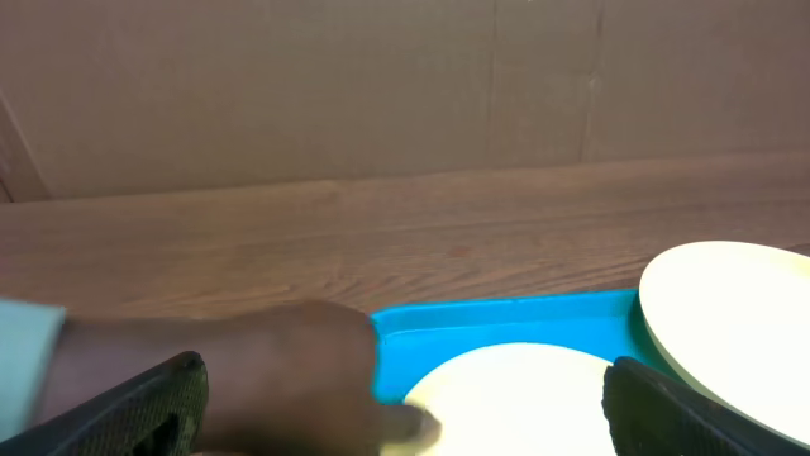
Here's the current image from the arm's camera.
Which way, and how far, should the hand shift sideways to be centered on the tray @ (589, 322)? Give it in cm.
14.8 centimetres right or so.
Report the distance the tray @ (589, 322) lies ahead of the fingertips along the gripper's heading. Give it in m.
I'd say 0.194 metres.
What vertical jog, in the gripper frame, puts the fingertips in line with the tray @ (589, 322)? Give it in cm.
You'd move 14.2 centimetres down.
